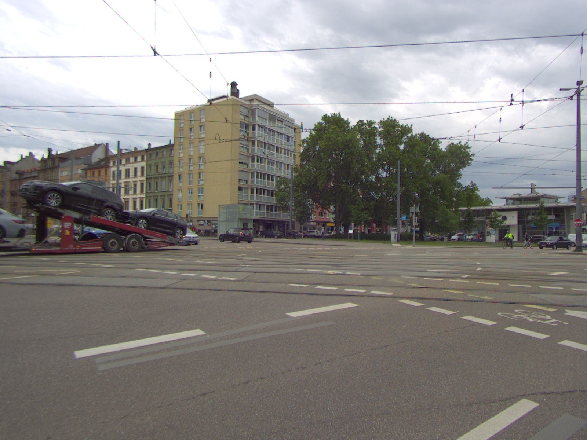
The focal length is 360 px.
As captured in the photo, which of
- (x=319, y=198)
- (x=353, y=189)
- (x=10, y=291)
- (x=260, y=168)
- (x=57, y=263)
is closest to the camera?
(x=10, y=291)

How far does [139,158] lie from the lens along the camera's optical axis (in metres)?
76.2

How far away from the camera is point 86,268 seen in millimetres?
10497

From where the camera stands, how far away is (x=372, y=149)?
56.4 metres

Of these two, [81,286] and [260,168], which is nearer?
[81,286]

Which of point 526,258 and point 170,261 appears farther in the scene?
point 526,258

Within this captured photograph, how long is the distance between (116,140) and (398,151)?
129 feet

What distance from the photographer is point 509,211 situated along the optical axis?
76.9m

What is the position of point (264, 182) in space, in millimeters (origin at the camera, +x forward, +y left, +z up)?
(65875, 5295, 6601)

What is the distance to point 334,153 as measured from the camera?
5282 centimetres

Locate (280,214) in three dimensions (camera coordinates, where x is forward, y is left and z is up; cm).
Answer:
(6999, 242, 107)

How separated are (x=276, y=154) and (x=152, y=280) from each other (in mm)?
61767

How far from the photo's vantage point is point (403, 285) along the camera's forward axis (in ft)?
28.3

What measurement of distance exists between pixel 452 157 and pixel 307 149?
24971mm

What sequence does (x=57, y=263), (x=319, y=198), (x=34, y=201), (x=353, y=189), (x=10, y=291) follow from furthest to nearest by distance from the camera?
(x=319, y=198) → (x=353, y=189) → (x=34, y=201) → (x=57, y=263) → (x=10, y=291)

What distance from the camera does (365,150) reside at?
6090cm

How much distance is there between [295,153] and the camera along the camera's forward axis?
76296 mm

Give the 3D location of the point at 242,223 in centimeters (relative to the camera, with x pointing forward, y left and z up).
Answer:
(4554, 640, -44)

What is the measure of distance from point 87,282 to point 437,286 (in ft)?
26.3

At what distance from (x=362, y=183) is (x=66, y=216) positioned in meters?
50.4

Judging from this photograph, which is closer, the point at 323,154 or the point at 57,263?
the point at 57,263

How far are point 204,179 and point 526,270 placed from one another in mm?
57718

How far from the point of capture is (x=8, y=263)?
37.5ft
